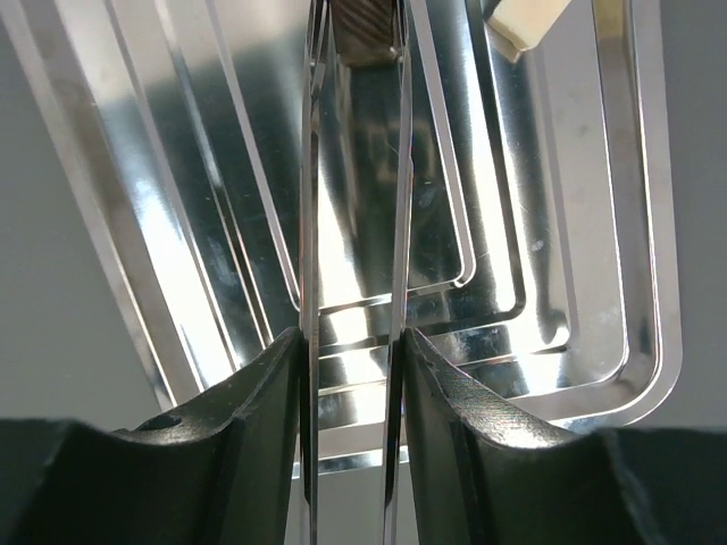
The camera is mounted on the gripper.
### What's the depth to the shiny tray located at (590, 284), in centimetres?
20.8 cm.

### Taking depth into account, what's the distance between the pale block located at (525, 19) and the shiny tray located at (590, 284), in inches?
4.6 in.

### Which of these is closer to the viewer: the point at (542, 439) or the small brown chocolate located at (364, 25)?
The point at (542, 439).

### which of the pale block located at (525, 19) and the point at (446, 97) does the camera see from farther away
The point at (446, 97).

